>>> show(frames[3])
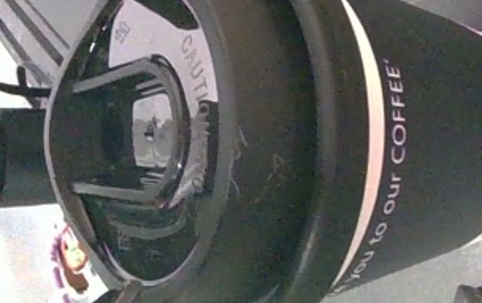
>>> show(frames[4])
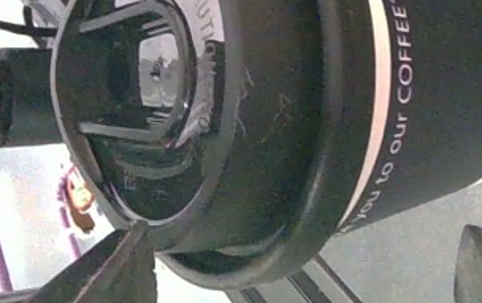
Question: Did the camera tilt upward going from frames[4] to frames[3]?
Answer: yes

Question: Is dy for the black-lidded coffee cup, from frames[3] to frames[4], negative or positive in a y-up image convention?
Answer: positive

